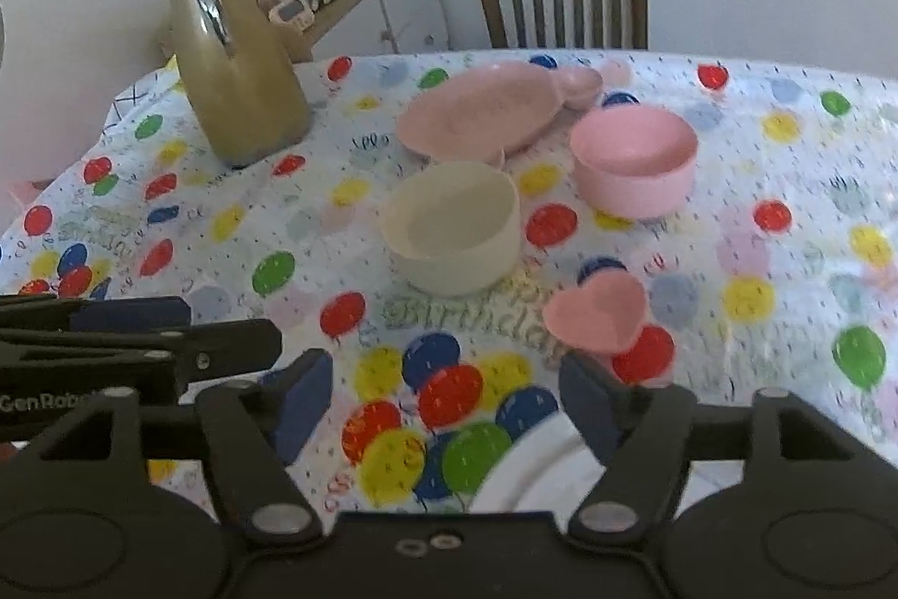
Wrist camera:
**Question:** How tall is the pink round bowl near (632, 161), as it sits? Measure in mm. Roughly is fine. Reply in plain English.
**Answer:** It stands 54 mm high.

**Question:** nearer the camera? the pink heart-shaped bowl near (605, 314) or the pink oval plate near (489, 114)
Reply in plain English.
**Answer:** The pink heart-shaped bowl is nearer.

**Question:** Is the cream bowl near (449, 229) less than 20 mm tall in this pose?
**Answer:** no

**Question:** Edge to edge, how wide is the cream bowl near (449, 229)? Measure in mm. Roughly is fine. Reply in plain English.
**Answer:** My estimate is 112 mm.

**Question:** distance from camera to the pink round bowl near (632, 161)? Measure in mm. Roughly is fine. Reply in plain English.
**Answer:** Estimated at 491 mm.

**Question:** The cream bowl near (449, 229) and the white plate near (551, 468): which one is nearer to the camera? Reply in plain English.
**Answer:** The white plate is closest.

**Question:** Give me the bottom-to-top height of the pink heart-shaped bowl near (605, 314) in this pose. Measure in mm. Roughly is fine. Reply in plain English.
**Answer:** It stands 15 mm high.

